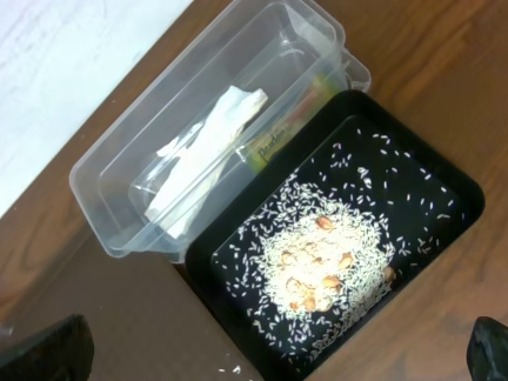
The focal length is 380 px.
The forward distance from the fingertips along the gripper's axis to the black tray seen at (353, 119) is 359 millimetres.
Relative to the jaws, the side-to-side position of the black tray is 85 millimetres right.
